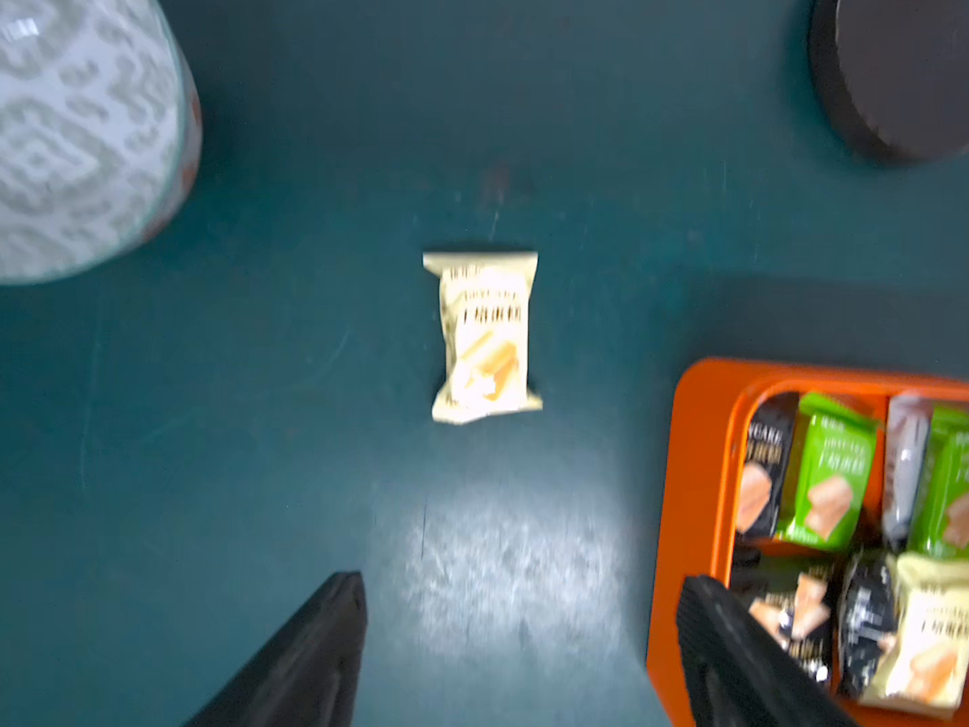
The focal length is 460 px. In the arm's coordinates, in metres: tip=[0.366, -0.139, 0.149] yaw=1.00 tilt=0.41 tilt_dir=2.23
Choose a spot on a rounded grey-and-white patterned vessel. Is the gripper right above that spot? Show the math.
Rounded grey-and-white patterned vessel: at (15, 112)
Going straight down, the gripper lands at: (485, 430)
Gap right in the image ≈ -0.147 m
Gap up in the image ≈ 0.114 m
Image right, in the arm's axes = (cos(yaw), sin(yaw)) = (cos(1.00), sin(1.00)) = (0.540, 0.841)
Image up, in the arm's axes = (-sin(yaw), cos(yaw)) = (-0.841, 0.540)
Move = gap right × image right + gap up × image up = -0.147 × (0.540, 0.841) + 0.114 × (-0.841, 0.540) = (-0.175, -0.062) m
New position = tip + move = (0.366, -0.139) + (-0.175, -0.062) = (0.191, -0.201) m
Length of the move = √((-0.175)² + (-0.062)²) = 0.186 m
Lined up (within 0.02 m)? 0.186 ≥ 0.02, so no
